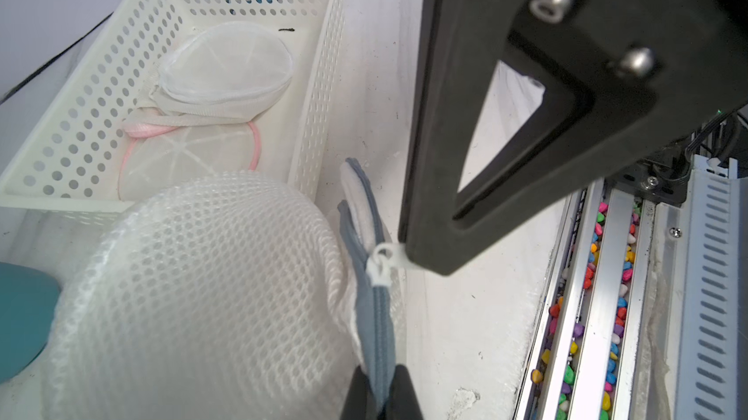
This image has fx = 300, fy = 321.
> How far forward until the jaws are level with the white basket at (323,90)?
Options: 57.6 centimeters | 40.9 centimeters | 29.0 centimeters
29.0 centimeters
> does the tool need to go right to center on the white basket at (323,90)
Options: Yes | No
No
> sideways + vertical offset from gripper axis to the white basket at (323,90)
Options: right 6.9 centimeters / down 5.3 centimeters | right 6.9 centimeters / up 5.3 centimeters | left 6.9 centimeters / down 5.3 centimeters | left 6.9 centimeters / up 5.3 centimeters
left 6.9 centimeters / up 5.3 centimeters
